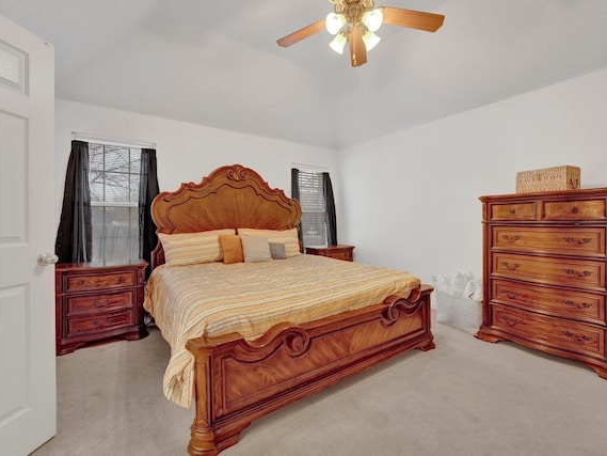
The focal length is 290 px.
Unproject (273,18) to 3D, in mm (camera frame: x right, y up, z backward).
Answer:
(-264, 1872, -2610)

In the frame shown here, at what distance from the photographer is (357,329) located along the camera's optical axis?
209 centimetres

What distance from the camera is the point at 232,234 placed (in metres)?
3.62

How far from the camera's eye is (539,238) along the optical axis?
2446 mm

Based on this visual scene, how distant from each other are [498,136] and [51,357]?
166 inches

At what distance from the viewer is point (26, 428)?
1.46 m

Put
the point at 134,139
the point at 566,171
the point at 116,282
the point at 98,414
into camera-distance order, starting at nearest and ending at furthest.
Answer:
the point at 98,414, the point at 566,171, the point at 116,282, the point at 134,139

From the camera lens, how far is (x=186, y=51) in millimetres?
2944

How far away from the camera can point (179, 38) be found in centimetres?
280

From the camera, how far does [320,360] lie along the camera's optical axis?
1919 millimetres

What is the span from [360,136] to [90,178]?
3655mm

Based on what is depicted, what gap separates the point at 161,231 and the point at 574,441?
3.82 metres

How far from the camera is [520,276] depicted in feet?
8.38

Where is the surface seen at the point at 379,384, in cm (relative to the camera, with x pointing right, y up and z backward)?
(54, -111, -205)

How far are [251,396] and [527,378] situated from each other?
1989 millimetres

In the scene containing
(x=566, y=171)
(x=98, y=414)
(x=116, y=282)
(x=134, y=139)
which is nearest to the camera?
(x=98, y=414)

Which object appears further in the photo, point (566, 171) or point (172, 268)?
point (172, 268)

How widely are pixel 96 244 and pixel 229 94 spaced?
231 centimetres

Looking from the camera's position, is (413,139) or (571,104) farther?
(413,139)

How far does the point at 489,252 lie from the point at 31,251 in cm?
343

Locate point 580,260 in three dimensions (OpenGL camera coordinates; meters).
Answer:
(2.17, -0.25, -2.22)

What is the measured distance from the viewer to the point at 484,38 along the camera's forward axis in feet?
8.46

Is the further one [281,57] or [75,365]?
[281,57]
